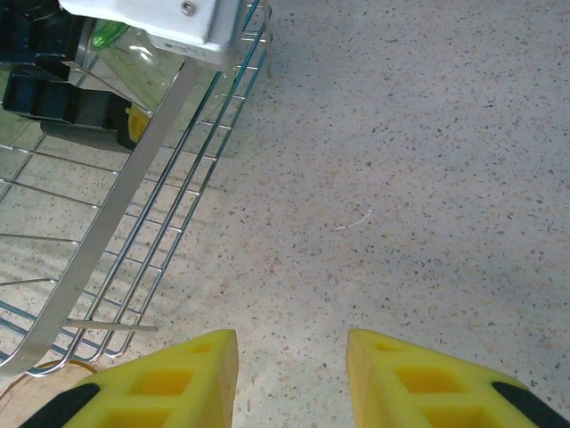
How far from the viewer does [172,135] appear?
1.031ft

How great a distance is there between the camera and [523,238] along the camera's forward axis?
0.219m

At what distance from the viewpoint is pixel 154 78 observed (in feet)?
0.667

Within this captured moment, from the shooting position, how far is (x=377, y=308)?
0.220 meters

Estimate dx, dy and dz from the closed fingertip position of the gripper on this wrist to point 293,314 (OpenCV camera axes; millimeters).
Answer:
(3, 29, 136)

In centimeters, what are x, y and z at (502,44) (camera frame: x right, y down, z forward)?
(17.7, -14.2, 28.2)

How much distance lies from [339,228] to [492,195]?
10.5cm

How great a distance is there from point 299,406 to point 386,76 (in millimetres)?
258

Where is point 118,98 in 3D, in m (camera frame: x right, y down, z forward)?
(-0.090, -0.064, 0.185)

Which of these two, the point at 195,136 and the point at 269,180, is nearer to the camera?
the point at 269,180

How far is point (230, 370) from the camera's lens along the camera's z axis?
0.278 feet

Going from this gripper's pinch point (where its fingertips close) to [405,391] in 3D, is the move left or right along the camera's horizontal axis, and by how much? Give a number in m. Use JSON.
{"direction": "right", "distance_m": 0.020}

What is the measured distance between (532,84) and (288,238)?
219mm

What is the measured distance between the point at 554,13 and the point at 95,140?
360 millimetres

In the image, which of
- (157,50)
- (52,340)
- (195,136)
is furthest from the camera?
(195,136)

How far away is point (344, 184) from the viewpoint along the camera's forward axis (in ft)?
0.853

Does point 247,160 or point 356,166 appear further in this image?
point 247,160

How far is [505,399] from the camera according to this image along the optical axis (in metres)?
0.057

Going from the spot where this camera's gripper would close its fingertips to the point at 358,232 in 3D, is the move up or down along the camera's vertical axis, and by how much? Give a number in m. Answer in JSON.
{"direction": "up", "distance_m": 0.024}

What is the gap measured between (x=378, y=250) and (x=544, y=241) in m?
0.101

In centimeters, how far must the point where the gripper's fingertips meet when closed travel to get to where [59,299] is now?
10.2

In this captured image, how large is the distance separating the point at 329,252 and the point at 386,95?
141 mm

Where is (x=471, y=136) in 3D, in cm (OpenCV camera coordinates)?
(13.6, -5.9, 25.4)

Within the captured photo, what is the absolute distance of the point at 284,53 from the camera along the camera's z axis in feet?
1.071

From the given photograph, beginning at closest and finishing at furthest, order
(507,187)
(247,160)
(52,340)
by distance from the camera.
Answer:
(52,340) → (507,187) → (247,160)

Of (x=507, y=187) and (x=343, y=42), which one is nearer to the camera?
(x=507, y=187)

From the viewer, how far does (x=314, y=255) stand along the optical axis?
0.795 ft
